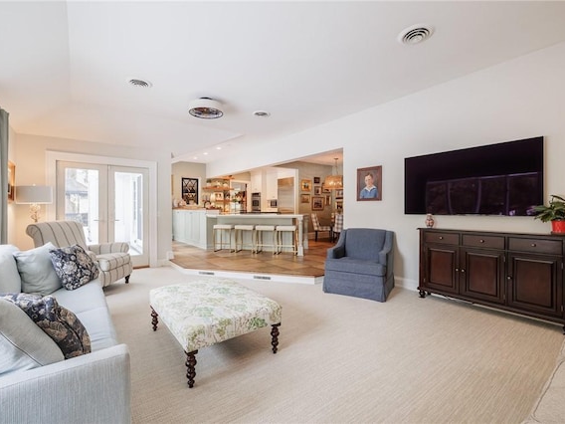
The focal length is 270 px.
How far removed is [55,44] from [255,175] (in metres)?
7.83

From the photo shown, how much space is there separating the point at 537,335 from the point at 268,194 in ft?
26.6

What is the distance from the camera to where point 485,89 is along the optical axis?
3.28 meters

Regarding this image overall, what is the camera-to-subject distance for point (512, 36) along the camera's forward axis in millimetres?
2659

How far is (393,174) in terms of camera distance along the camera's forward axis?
13.8 feet

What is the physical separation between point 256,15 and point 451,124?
2.79m

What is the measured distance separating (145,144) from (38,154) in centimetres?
173

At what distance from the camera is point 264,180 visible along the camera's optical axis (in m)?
9.91

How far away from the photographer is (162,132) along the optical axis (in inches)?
197

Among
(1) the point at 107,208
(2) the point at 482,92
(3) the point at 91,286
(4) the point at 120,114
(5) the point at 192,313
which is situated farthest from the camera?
(1) the point at 107,208

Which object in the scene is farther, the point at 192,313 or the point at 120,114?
the point at 120,114

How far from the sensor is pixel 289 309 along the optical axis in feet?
10.7

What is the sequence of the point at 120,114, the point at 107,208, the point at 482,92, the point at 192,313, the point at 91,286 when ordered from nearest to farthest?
1. the point at 192,313
2. the point at 91,286
3. the point at 482,92
4. the point at 120,114
5. the point at 107,208

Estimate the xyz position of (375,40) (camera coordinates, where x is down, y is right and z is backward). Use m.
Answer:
(-1.60, 0.87, -2.59)

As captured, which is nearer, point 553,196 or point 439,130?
point 553,196

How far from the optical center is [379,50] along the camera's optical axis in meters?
2.76

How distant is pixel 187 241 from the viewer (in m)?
8.45

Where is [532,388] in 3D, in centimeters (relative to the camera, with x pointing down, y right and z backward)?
(115, 163, -184)

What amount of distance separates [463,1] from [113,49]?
3004 millimetres

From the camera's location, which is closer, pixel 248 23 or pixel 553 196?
pixel 248 23

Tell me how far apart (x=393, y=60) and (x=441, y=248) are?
7.43 feet

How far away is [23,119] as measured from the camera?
3810 mm

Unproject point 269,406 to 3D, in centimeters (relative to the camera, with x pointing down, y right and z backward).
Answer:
(117, -8, -165)
